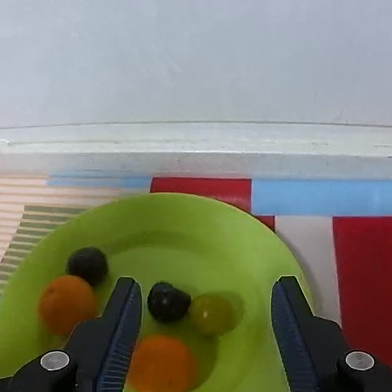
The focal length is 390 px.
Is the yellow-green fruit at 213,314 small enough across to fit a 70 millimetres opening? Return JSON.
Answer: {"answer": true}
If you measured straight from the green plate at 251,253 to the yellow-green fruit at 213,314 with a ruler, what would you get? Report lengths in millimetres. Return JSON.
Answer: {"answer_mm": 60}
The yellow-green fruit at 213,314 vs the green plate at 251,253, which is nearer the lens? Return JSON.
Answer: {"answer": "yellow-green fruit"}
